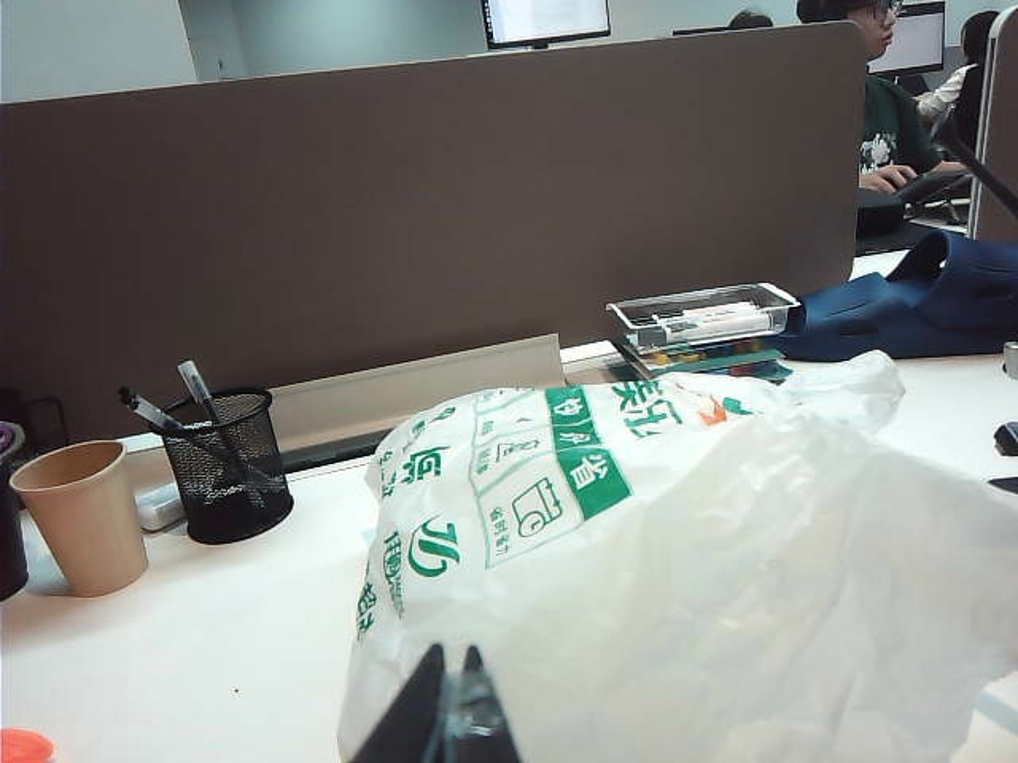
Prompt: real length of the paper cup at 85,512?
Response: 11.0 cm.

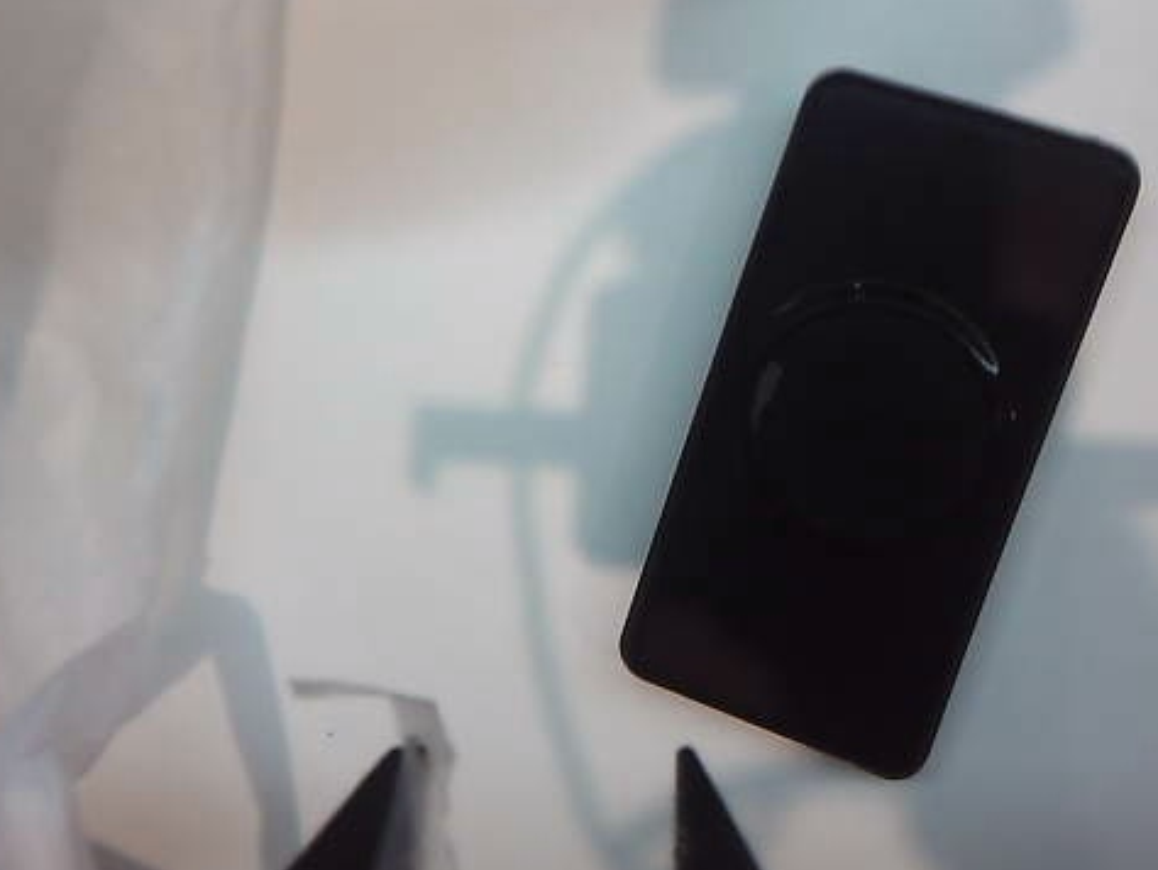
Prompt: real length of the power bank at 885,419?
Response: 14.2 cm.

